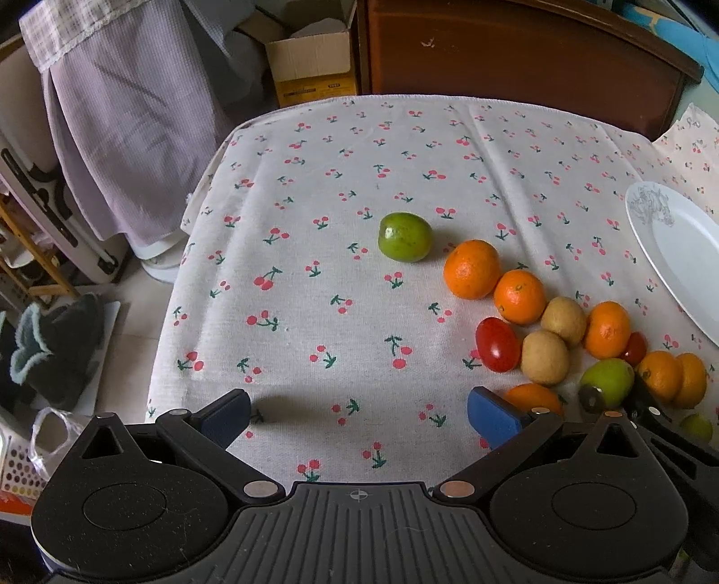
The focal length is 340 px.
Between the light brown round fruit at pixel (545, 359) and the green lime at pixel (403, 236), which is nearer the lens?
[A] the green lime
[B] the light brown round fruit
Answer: B
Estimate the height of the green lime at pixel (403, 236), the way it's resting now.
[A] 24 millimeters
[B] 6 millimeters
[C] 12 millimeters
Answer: A
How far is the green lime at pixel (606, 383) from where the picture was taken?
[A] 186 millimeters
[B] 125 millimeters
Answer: B
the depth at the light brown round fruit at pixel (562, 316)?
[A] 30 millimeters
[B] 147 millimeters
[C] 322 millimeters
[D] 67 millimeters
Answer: B
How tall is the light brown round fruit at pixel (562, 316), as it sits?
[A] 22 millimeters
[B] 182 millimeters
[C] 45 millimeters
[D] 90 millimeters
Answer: A
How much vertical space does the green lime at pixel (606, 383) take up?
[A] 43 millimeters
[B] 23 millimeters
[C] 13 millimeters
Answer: B
